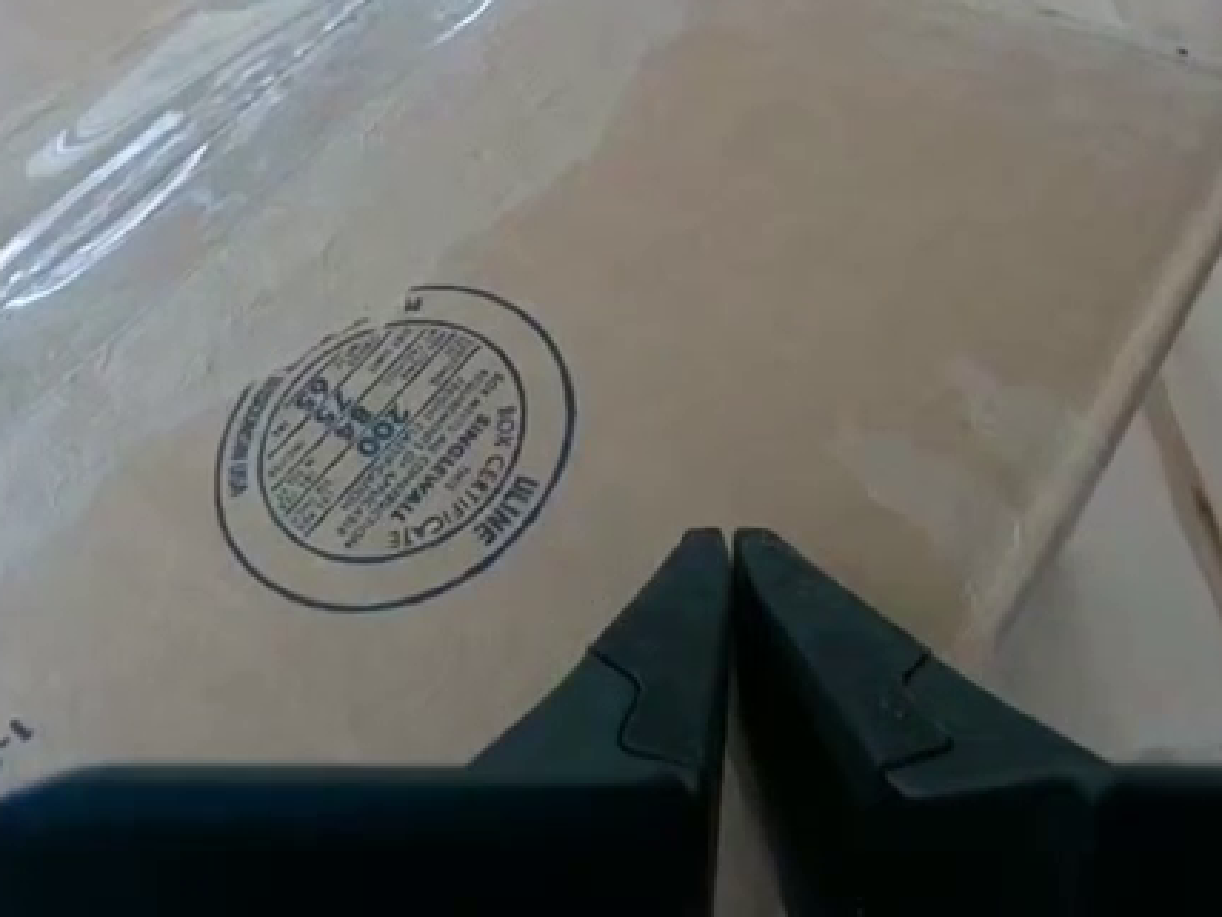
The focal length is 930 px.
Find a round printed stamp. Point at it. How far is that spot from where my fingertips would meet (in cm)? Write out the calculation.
Where the fingertips would meet: pixel (728, 575), depth ≈ 11.0 cm
Round printed stamp: pixel (398, 444), depth ≈ 13.1 cm
Forward = object depth - fingertip depth = 13.1 - 11.0 = 2.1 cm
Right of the fingertips ≈ -4.5 cm
Down from the fingertips ≈ -1.5 cm
Distance = √(forward² + right² + down²) = √(2.1² + (-4.5)² + (-1.5)²) = 5.2 cm
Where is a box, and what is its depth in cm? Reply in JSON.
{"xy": [583, 232], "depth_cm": 14.7}
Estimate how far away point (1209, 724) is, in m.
0.240
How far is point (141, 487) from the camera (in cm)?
13.5
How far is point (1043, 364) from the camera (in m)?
0.122
